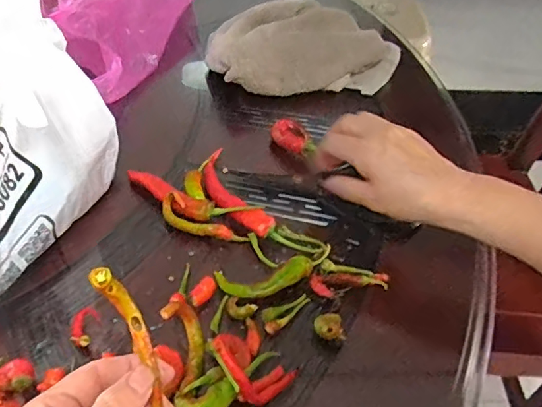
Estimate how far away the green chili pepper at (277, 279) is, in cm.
40.6
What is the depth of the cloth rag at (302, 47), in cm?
63.8
